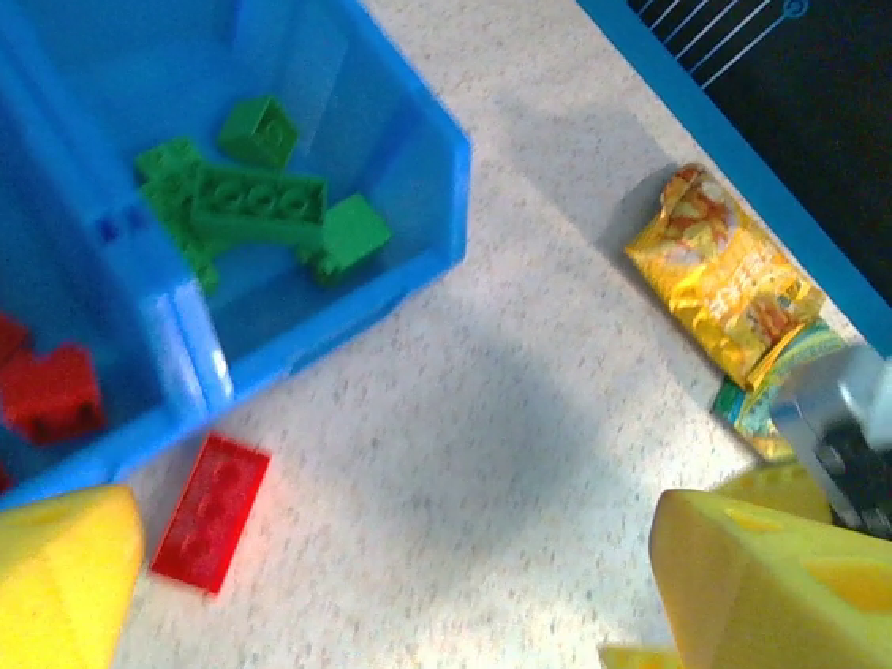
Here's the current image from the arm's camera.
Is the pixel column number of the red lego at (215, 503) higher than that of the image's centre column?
no
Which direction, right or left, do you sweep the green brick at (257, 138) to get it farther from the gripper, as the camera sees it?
left
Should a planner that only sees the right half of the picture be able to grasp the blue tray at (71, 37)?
no
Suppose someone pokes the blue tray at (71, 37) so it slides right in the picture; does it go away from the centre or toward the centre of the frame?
toward the centre
